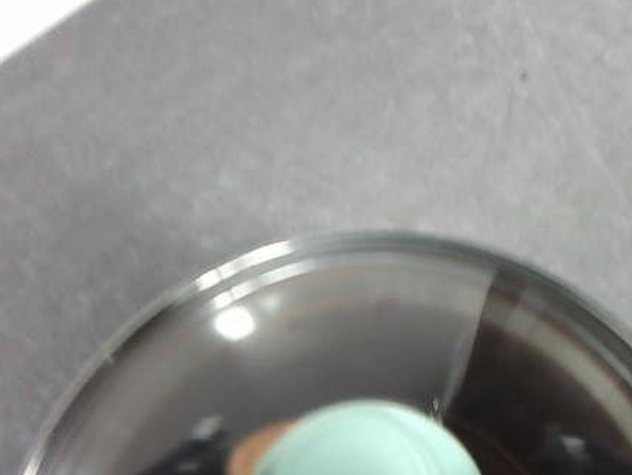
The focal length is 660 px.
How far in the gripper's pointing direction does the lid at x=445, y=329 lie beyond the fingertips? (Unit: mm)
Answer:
60 mm
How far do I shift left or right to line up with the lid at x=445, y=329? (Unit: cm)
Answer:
right 1.5 cm
